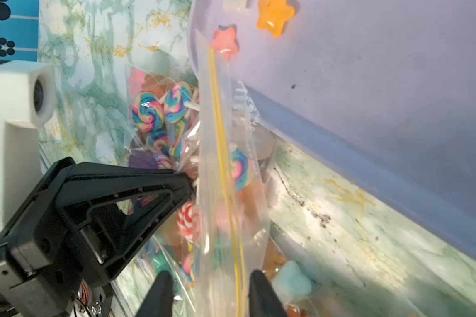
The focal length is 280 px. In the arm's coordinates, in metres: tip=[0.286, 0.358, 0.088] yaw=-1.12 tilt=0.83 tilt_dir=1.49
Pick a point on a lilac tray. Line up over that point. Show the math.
Lilac tray: at (420, 73)
Where the gripper would land: (303, 218)
Offset right in the picture ~ 0.048 m
Offset up in the picture ~ 0.070 m
Picture right, in the arm's axes = (cos(yaw), sin(yaw)) = (cos(-1.12), sin(-1.12)) = (0.436, -0.900)
Picture up, in the arm's axes = (-sin(yaw), cos(yaw)) = (0.900, 0.436)
Move = offset right * picture right + offset up * picture up = 0.048 * (0.436, -0.900) + 0.070 * (0.900, 0.436) = (0.084, -0.013) m
New position = tip + move = (0.286, 0.358) + (0.084, -0.013) = (0.370, 0.345) m
Distance to move = sqrt(0.084**2 + (-0.013)**2) = 0.085 m
Lined up already (within 0.02 m)? 0.085 >= 0.02, so no
